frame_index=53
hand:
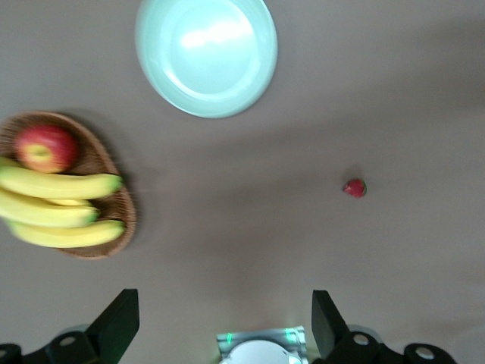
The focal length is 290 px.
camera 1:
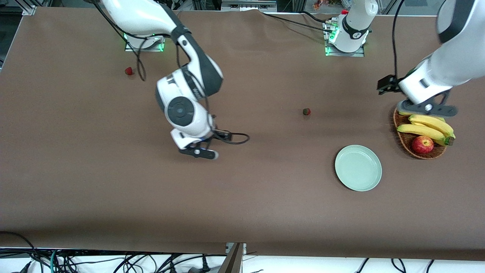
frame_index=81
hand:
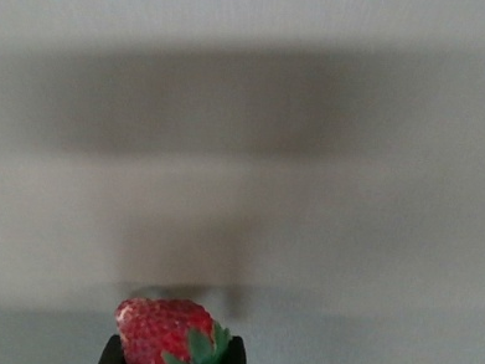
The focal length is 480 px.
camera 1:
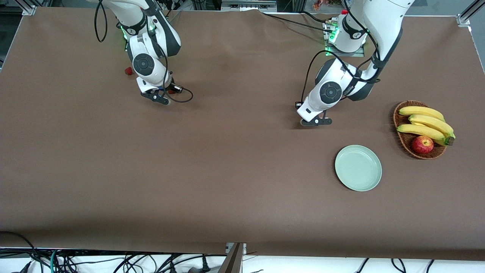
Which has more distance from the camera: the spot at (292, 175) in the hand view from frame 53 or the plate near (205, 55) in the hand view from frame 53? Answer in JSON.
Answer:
{"value": "spot at (292, 175) in the hand view from frame 53"}
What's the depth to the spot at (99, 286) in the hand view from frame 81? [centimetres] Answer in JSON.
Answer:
{"value_cm": 14.9}
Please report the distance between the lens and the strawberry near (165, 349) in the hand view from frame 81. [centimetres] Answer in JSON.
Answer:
{"value_cm": 13.5}
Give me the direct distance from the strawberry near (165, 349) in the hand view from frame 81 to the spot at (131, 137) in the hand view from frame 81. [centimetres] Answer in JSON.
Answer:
{"value_cm": 6.1}
